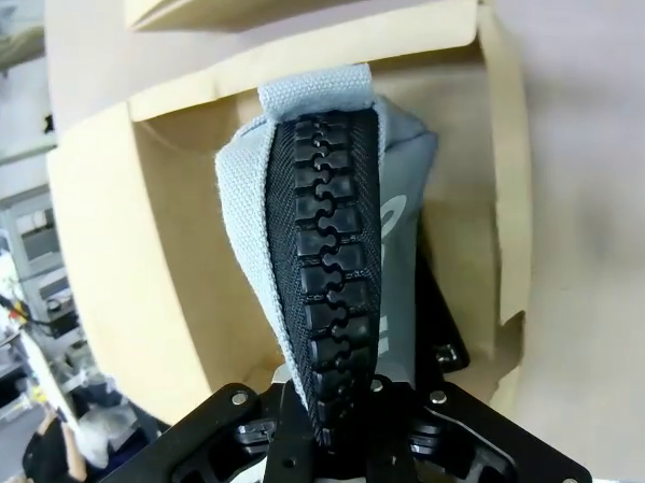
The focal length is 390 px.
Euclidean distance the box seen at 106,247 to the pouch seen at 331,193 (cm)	23.7
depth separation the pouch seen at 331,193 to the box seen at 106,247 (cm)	17.4
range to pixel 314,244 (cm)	8.3
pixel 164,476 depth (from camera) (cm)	7.7
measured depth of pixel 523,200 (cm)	11.9
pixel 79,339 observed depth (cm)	171.1
